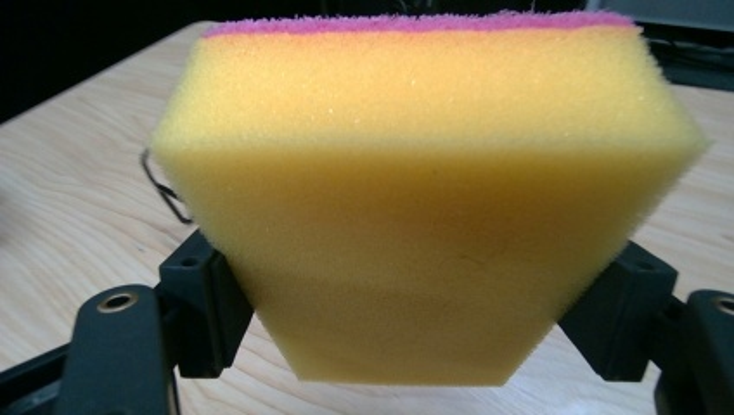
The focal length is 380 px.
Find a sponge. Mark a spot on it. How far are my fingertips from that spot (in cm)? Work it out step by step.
Where the fingertips would meet: at (396, 229), depth ≈ 11.2 cm
Sponge: at (421, 165), depth ≈ 4.1 cm
Forward = object depth - fingertip depth = 4.1 - 11.2 = -7.1 cm
Right of the fingertips ≈ -0.3 cm
Down from the fingertips ≈ -1.1 cm
Distance = sqrt(forward^2 + right^2 + down^2) = sqrt((-7.1)^2 + (-0.3)^2 + (-1.1)^2) = 7.2 cm
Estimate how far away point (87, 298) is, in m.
0.26
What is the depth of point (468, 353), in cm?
8.6
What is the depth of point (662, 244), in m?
0.23
